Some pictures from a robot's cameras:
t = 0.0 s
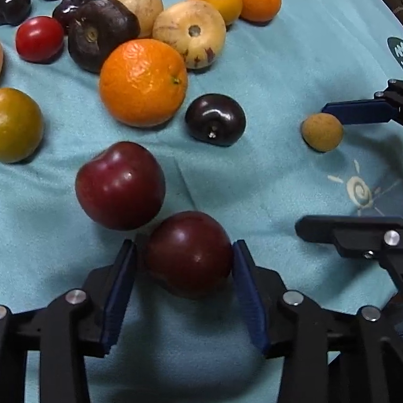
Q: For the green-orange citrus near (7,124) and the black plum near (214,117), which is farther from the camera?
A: the black plum
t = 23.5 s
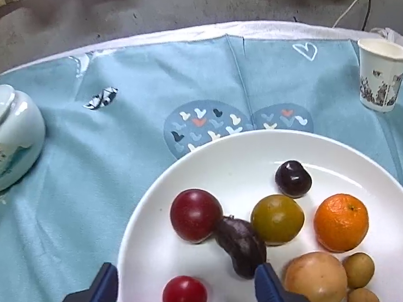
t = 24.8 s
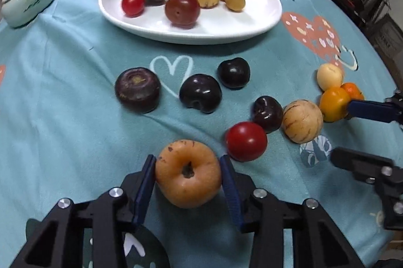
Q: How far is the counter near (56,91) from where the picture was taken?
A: 15.5 centimetres
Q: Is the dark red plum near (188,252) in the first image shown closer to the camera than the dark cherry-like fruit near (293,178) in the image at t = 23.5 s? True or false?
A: true
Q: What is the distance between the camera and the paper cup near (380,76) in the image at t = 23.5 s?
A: 26.2 centimetres
